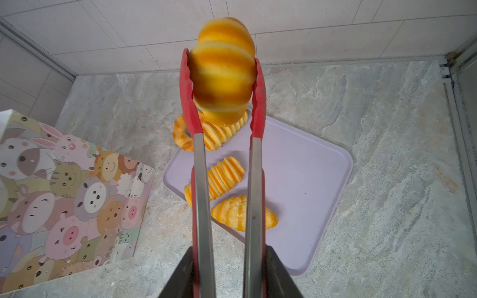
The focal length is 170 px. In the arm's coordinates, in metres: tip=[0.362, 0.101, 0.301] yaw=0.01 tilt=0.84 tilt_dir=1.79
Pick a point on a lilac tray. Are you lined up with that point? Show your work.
Lilac tray: at (309, 180)
Going straight down, the gripper lands at: (227, 257)
Offset right in the image ≈ 0.118 m
Offset up in the image ≈ 0.100 m
Image right, in the arm's axes = (cos(yaw), sin(yaw)) = (cos(0.01), sin(0.01)) = (1.000, 0.010)
Image up, in the arm's axes = (-sin(yaw), cos(yaw)) = (-0.010, 1.000)
Move = offset right × image right + offset up × image up = 0.118 × (1.000, 0.010) + 0.100 × (-0.010, 1.000) = (0.117, 0.101) m
Goal = tip + move = (0.362, 0.101) + (0.117, 0.101) = (0.479, 0.202) m
Distance to move = √(0.117² + 0.101²) = 0.155 m
Lined up (within 0.02 m)? 0.155 ≥ 0.02, so no
